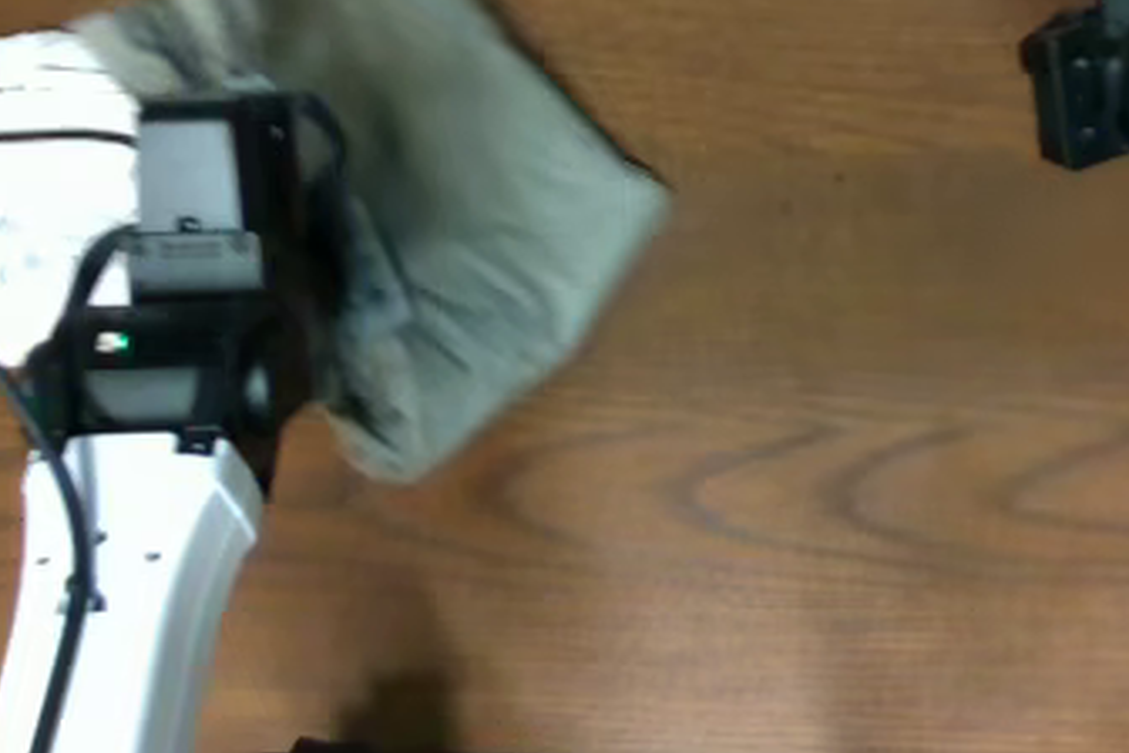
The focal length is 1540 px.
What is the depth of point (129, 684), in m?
0.455
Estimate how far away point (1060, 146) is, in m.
0.683
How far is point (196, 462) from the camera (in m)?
0.496
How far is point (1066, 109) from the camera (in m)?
0.678
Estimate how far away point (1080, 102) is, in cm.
68.0
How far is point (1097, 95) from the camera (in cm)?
68.3
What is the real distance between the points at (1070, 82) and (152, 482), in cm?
40.6
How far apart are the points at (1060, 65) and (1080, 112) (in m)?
0.025
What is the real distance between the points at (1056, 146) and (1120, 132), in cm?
3.2
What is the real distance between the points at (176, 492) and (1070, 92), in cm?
40.1
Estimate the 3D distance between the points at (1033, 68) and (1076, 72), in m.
0.094
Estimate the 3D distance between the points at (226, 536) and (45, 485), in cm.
5.8
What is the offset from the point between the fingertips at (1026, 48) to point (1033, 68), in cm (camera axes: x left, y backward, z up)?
-0.2, 1.1, -1.1
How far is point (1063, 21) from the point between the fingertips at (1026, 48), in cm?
7.8
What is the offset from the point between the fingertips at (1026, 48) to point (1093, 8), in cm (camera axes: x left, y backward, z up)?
-1.6, 8.4, 0.7
